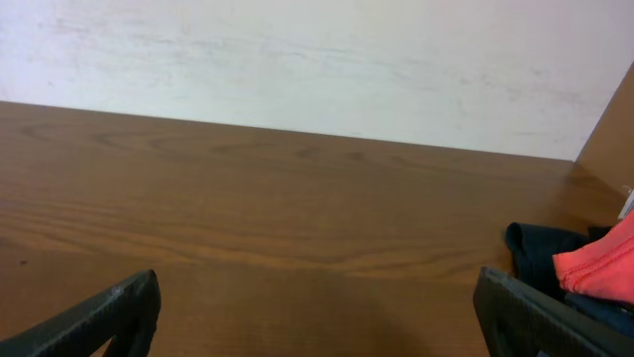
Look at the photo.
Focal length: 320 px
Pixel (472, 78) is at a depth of fifty-seven centimetres.
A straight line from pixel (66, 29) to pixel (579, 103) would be ninety-two centimetres long.
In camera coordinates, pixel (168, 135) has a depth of fifty-five centimetres.
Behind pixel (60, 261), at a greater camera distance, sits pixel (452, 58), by twenty-six centimetres.
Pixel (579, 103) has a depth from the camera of sixty centimetres.
